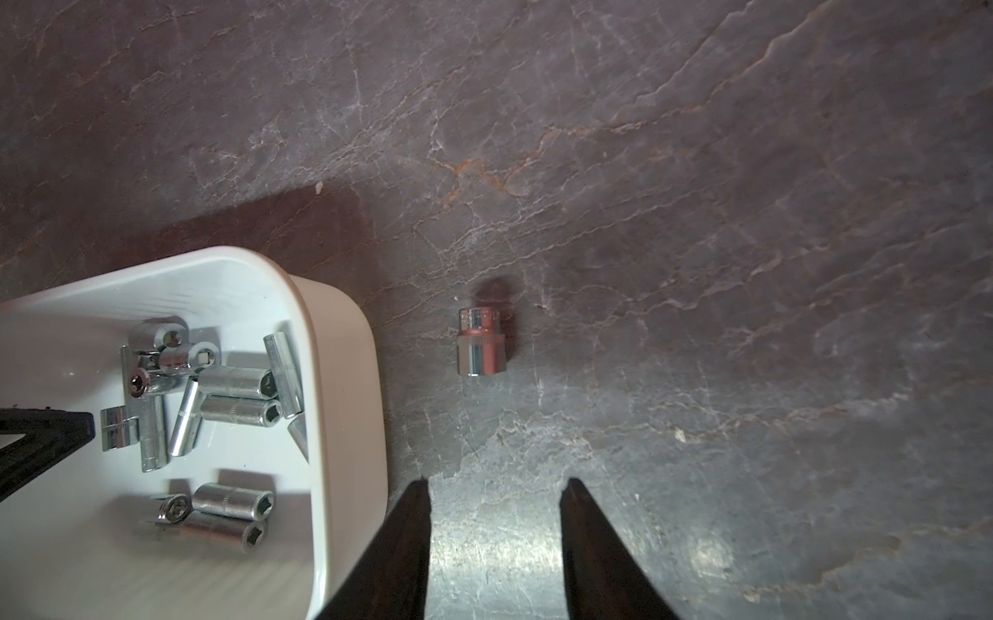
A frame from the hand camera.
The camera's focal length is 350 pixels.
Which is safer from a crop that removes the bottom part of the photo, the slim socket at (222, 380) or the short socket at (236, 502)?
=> the slim socket
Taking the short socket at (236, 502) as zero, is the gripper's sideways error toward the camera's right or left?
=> right
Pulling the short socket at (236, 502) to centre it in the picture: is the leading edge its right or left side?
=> right
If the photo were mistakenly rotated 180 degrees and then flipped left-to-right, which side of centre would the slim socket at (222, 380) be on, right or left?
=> left
